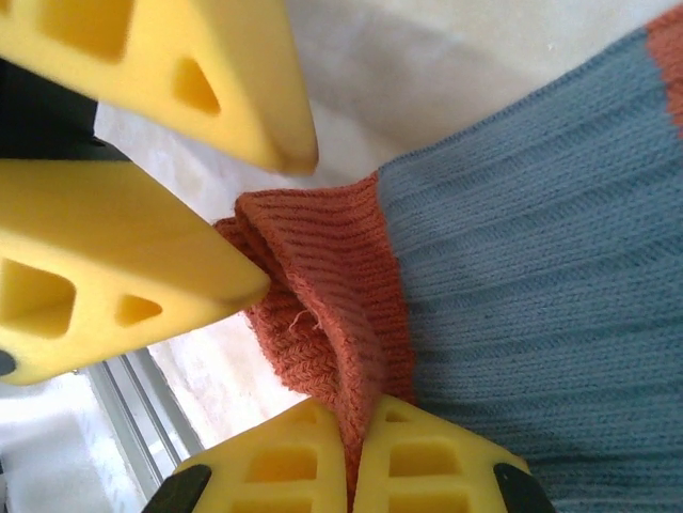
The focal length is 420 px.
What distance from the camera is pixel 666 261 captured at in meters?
0.072

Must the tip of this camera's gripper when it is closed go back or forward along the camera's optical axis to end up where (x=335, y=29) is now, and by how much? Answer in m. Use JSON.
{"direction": "forward", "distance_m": 0.026}

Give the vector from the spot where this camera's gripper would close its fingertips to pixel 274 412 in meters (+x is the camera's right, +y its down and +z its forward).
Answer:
(-0.026, 0.021, 0.063)

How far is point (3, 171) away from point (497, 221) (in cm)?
9.3

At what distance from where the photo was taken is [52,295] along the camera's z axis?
6.4 centimetres

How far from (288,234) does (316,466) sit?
0.048 meters

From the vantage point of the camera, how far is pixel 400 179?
101 millimetres

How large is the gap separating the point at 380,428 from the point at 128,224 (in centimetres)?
5.7

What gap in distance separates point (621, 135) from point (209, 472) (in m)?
0.088

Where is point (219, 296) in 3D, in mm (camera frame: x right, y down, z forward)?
(-18, 5, 62)

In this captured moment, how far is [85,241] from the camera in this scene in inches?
2.39

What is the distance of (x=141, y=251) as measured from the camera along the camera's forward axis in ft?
0.210

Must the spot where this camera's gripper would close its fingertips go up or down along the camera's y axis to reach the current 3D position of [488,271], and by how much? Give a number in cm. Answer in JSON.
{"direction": "up", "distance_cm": 3.3}

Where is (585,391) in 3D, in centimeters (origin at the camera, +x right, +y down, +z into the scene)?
(4.7, 2.5, 8.0)

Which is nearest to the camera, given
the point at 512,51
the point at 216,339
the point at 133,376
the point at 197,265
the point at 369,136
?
the point at 197,265

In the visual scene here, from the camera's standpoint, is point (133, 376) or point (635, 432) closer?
point (635, 432)

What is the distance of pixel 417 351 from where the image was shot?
10.1cm

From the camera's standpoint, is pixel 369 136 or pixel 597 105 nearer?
pixel 597 105

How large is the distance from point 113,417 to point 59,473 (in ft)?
0.614

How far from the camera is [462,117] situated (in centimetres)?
9.7

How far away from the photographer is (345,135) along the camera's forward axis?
121 millimetres

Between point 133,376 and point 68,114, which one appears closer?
point 68,114

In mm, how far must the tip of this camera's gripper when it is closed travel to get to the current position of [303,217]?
47

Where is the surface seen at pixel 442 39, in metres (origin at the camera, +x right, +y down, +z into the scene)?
(0.024, -0.052, 0.098)

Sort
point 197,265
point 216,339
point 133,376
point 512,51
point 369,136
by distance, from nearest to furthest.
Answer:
point 197,265, point 512,51, point 369,136, point 216,339, point 133,376

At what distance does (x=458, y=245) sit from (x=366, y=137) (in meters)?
0.043

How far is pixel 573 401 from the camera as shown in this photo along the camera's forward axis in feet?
0.267
